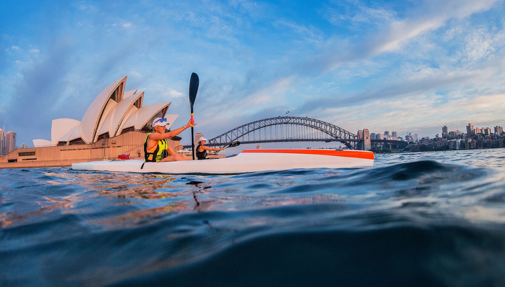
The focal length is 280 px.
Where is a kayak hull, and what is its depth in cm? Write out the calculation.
Position in the image: (243, 161)
Endpoints: (72, 167), (372, 157)
Size in the image = sqrt((372 - 72)^2 + (167 - 157)^2) = 300 px
True size ≈ 509.7 cm
Distance = focal length * true size / size in the image = 280 * 509.7 / 300 = 475.7 cm
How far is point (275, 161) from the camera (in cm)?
461.8
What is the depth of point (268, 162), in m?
4.62
